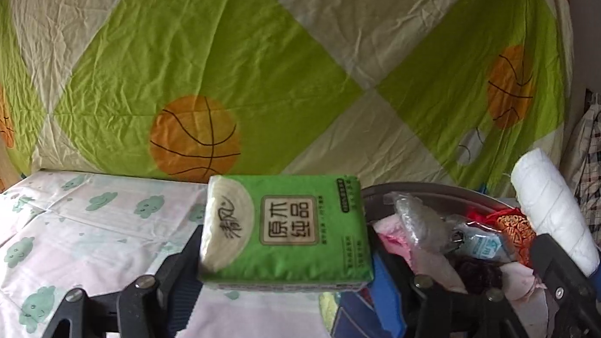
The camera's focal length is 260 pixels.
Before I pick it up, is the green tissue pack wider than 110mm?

no

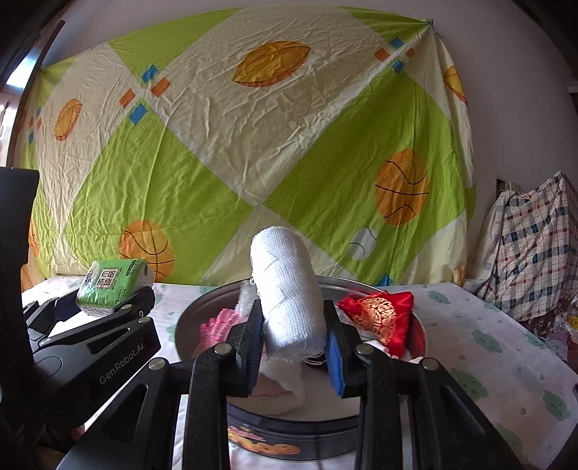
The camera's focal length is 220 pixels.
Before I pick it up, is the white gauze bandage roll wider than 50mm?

no

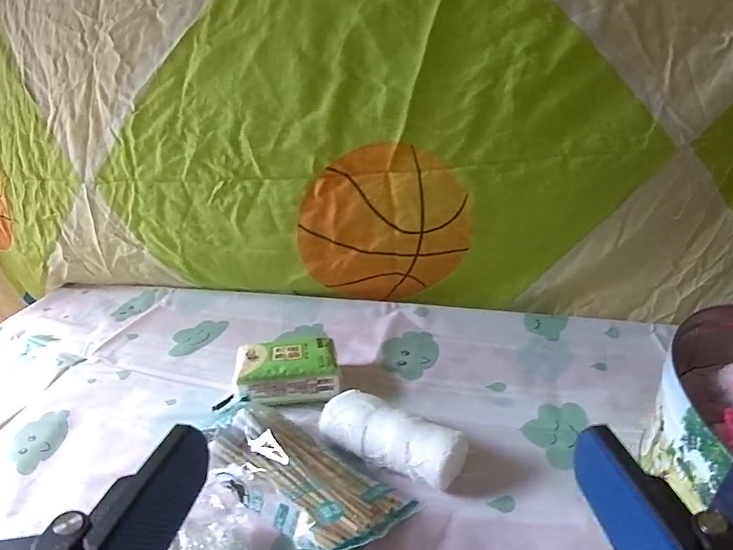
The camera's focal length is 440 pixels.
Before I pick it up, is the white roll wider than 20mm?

yes

